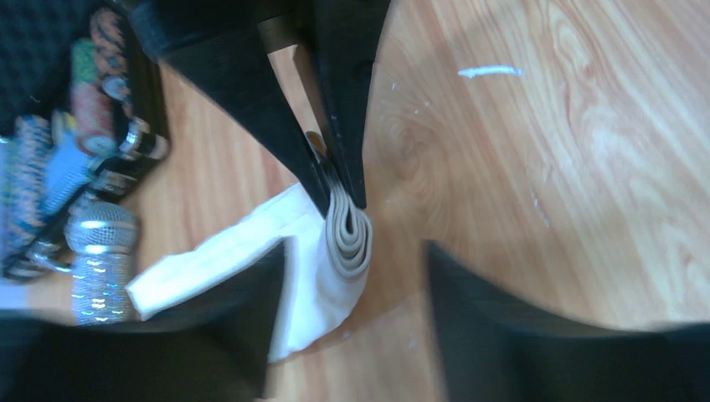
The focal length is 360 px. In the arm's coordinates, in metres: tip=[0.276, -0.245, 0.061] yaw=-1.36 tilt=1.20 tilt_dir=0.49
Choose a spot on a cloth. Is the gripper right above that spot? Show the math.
Cloth: at (329, 251)
Going straight down, the gripper lands at: (362, 247)
Offset right in the image ≈ -0.013 m
Offset up in the image ≈ -0.001 m
Image right, in the arm's axes = (cos(yaw), sin(yaw)) = (cos(-1.36), sin(-1.36)) = (0.209, -0.978)
Image up, in the arm's axes = (-sin(yaw), cos(yaw)) = (0.978, 0.209)
Move = offset right * image right + offset up * image up = -0.013 * (0.209, -0.978) + (-0.001) * (0.978, 0.209) = (-0.004, 0.013) m
Goal = tip + move = (0.276, -0.245) + (-0.004, 0.013) = (0.272, -0.232) m
Distance to move = sqrt((-0.004)^2 + 0.013^2) = 0.014 m
Lined up (within 0.02 m)? 0.014 < 0.02, so yes
